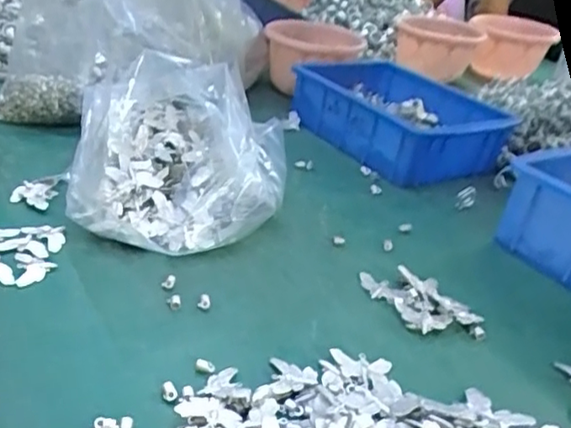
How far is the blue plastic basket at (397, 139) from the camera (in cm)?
78.4
